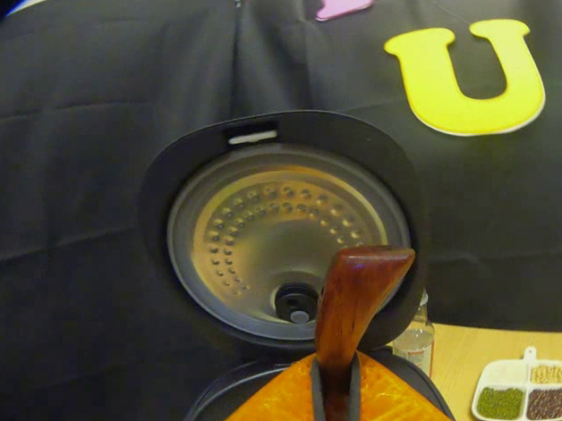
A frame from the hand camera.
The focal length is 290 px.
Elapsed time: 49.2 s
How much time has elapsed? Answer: 49.2 seconds have elapsed.
So how far is the glossy wooden spoon @ [353, 298] from the spot at [499, 152]? Answer: 56.9 centimetres
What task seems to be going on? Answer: Something seems to be being cooked or stirred in a pot with a wooden utensil.
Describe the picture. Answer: A wooden utensil is in front of an open cooker with a round metal inner lid, with a black cloth behind it, a yellow letter U, a clear bottle and a white divided tray of grains or seeds.
What depth would a depth sensor at the camera report for the glossy wooden spoon @ [353, 298]? Answer: 9.4 centimetres
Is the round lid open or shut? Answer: The round lid is open.
